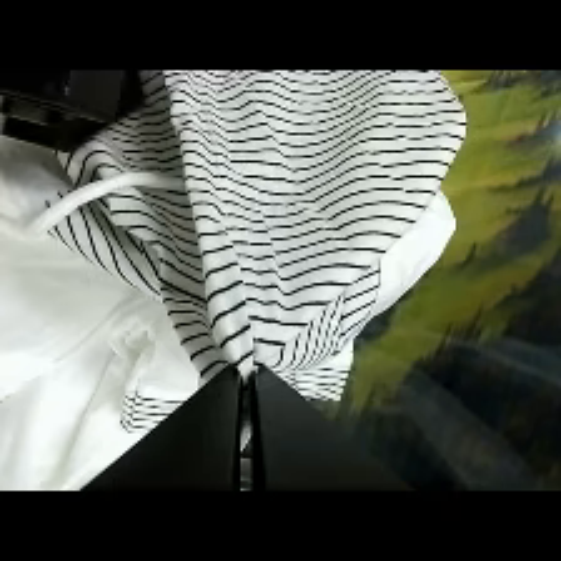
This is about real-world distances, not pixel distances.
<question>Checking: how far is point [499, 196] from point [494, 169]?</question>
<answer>0.024m.</answer>
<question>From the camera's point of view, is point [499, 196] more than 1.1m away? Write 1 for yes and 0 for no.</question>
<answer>0</answer>
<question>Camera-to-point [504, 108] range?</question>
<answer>0.450m.</answer>
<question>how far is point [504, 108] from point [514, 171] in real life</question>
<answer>0.052m.</answer>
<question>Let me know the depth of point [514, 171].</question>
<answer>0.471m.</answer>
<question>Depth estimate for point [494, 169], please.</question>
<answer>0.467m.</answer>
